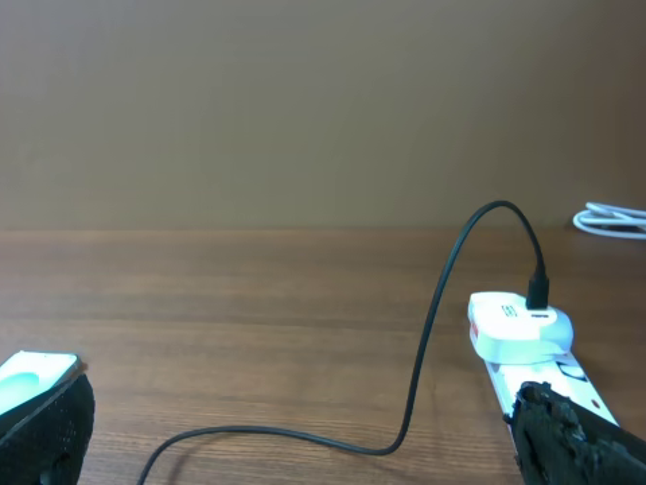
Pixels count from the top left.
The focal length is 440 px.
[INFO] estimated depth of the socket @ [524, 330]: 32.6 centimetres
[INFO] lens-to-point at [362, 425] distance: 32.0 centimetres
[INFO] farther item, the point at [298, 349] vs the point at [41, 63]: the point at [41, 63]
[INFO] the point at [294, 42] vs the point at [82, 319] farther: the point at [294, 42]
